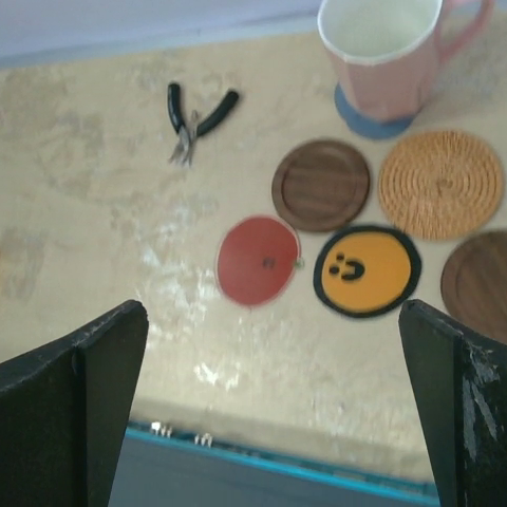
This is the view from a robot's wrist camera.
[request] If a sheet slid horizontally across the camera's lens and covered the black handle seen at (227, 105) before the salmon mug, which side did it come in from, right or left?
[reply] left
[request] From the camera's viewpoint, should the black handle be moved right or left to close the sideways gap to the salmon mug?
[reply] right
